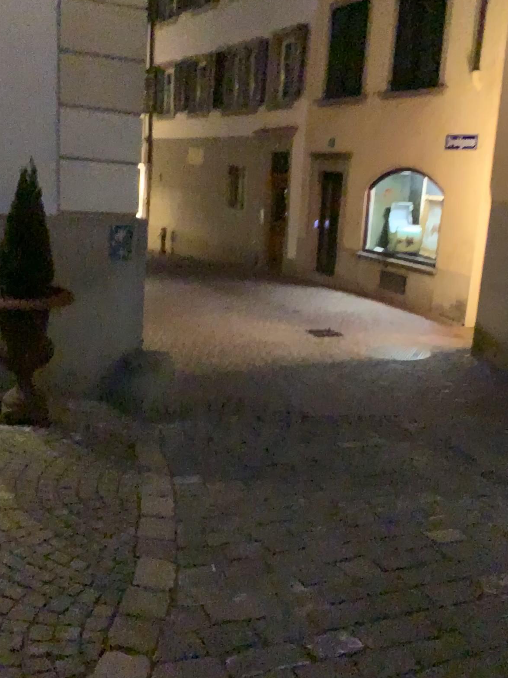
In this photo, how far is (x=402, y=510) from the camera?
332 centimetres

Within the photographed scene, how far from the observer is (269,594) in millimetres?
2538

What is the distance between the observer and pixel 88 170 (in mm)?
4326

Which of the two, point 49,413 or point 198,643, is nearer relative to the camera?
point 198,643

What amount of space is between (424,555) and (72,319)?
2.70m

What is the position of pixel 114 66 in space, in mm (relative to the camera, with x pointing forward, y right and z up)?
(4214, -872, 1696)

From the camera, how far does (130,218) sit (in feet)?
14.8

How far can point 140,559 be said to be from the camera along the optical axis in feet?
8.79

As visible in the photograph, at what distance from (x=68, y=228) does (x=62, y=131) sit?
0.60 metres

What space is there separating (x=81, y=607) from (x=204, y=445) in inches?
69.8

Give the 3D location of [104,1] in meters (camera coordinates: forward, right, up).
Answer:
(4.09, -0.91, 2.05)

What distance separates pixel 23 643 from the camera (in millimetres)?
2106

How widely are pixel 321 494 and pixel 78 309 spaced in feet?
6.74

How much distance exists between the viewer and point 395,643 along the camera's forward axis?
2.30 m

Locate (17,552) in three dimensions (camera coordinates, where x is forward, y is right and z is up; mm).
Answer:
(2572, -868, -781)

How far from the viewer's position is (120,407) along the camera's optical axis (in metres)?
4.51

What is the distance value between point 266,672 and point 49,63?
11.6 ft

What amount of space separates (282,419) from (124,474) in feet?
4.90

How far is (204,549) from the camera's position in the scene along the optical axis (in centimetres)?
282
